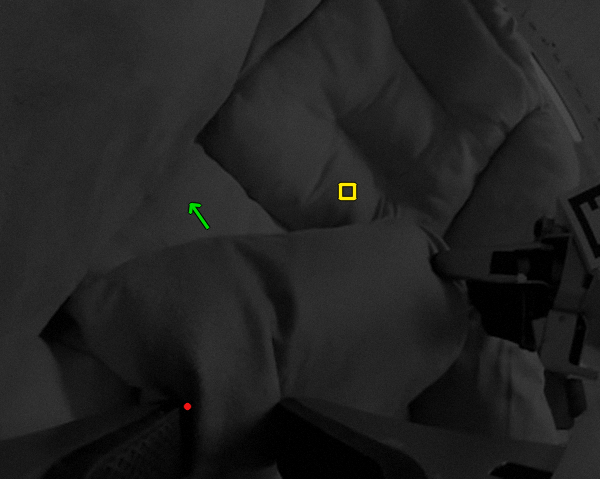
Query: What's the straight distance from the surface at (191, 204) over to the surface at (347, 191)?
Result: approx. 199 mm
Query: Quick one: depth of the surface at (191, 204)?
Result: approx. 190 mm
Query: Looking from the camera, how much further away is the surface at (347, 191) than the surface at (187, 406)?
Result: approx. 255 mm
